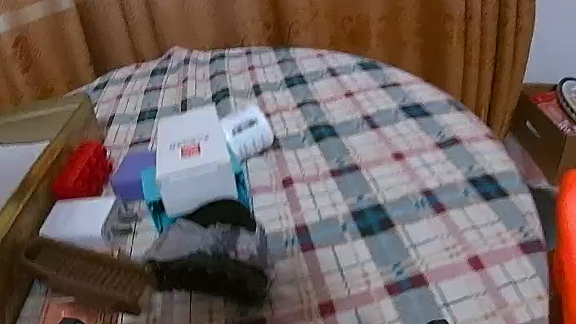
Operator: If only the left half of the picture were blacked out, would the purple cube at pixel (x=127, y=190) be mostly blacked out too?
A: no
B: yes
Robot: B: yes
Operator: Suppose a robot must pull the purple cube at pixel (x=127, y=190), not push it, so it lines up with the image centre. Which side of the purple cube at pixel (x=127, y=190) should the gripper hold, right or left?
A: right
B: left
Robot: A: right
